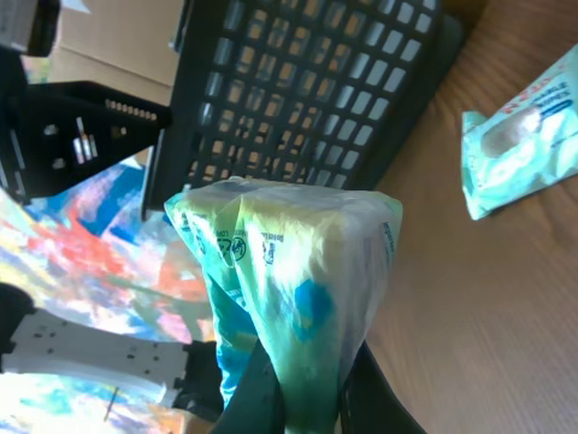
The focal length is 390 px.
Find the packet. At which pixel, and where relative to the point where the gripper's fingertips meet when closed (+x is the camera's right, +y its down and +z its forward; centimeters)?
[300,277], offset (0.0, -2.4, -2.6)

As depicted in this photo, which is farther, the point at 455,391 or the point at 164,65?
the point at 164,65

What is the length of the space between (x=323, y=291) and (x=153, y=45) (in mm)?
865

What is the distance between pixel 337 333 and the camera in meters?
0.07

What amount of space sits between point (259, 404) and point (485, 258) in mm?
269

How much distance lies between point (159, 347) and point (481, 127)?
0.45 metres

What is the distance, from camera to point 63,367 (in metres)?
0.46

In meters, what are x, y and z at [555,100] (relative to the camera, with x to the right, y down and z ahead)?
(0.152, -0.066, 0.217)

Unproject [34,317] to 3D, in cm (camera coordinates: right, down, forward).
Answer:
(-30.3, 12.0, 46.7)

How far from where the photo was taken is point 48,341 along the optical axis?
1.502 ft

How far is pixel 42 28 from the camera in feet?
0.85

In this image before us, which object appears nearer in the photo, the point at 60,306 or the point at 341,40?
the point at 341,40

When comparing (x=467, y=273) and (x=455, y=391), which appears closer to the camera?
(x=455, y=391)

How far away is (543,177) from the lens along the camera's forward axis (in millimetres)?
239

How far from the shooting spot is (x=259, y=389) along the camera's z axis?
0.07m

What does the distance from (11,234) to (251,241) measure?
4.147 ft

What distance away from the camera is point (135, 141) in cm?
26.1

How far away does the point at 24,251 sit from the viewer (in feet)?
3.66
